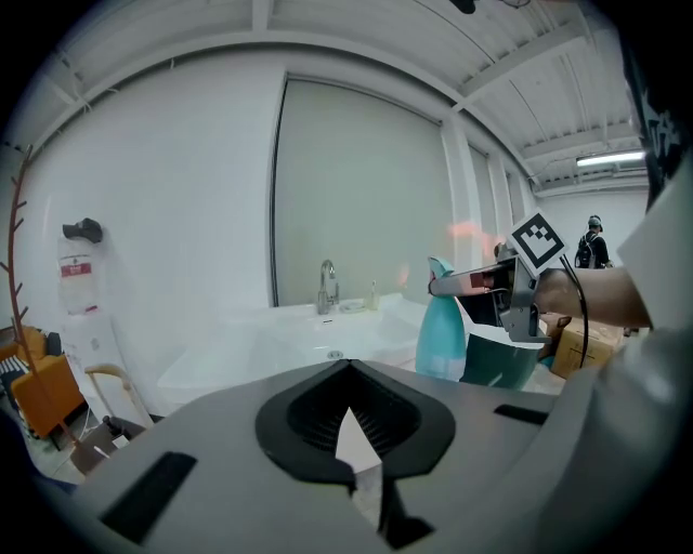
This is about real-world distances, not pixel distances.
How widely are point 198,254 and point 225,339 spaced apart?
42.8 cm

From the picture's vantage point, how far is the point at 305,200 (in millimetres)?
900

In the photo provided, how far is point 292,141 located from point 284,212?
498 millimetres

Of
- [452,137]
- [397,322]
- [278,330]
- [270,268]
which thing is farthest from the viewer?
[452,137]

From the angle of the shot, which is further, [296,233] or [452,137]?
[452,137]

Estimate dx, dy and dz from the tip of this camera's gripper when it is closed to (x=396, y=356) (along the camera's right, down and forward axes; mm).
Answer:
(132, 174, 316)

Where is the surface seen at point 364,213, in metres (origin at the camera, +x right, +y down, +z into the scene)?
(0.112, -0.418, 1.039)

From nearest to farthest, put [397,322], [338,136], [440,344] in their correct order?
[440,344] < [397,322] < [338,136]

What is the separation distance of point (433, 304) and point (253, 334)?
23.16 inches

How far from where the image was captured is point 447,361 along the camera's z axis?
21.0 cm

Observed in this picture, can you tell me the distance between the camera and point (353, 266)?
1036mm

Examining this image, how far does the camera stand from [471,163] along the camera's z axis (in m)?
1.238

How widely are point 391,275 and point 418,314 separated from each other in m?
0.459

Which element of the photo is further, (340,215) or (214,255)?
(340,215)

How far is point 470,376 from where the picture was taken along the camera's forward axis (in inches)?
31.25

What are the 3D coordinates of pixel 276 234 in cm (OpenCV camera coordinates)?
(-39.7, -23.8, 85.9)

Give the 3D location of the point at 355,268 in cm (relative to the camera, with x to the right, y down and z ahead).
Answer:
(5.3, -5.0, 104.3)

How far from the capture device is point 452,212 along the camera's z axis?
4.480 feet

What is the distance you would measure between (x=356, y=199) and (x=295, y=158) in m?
0.471

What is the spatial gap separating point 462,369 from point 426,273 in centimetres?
117.2

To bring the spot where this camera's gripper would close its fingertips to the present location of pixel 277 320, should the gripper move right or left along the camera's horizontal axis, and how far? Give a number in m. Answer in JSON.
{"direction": "left", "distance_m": 0.317}

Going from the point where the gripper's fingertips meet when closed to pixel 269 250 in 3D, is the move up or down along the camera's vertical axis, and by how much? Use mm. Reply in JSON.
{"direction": "up", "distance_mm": 190}

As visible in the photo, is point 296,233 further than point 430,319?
Yes

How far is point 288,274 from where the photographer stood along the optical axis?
0.898 meters

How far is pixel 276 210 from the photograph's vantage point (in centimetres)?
84.7

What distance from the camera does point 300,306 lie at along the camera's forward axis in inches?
31.43

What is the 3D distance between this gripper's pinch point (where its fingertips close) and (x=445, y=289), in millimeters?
183
